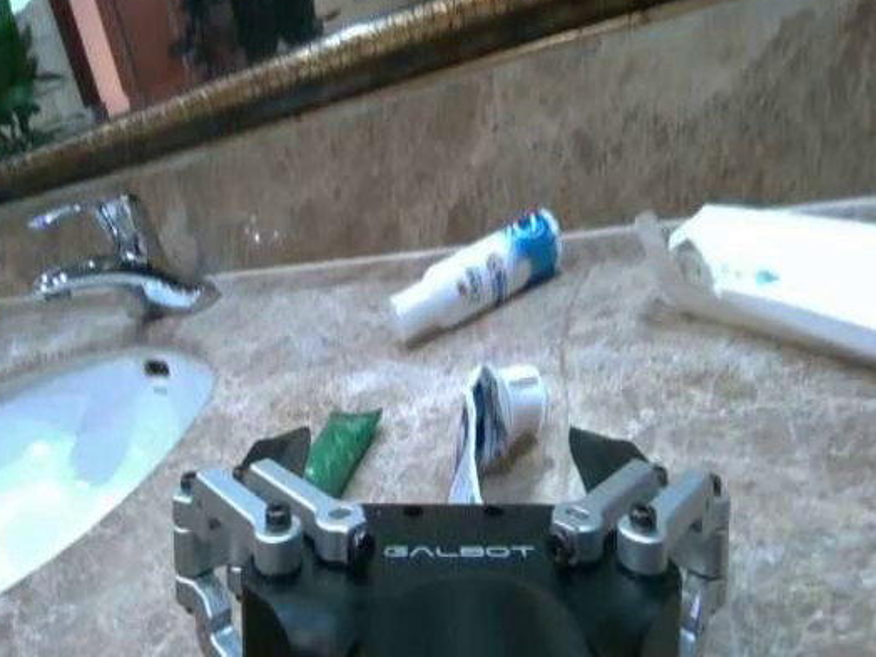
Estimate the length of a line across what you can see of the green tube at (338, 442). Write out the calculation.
True span: about 2.6 cm
Edge pixels: (321, 433), (362, 456)
Span in the image = sqrt((362 - 321)^2 + (456 - 433)^2) = 47 px
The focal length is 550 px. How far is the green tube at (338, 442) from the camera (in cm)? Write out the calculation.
Depth = focal length * true span / span in the image = 550 * 2.6 / 47 = 30.4 cm
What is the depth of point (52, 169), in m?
0.819
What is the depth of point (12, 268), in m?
0.962
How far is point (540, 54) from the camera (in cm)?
45.7
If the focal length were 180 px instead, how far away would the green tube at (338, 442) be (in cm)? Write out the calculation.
Depth = focal length * true span / span in the image = 180 * 2.6 / 47 = 10.0 cm
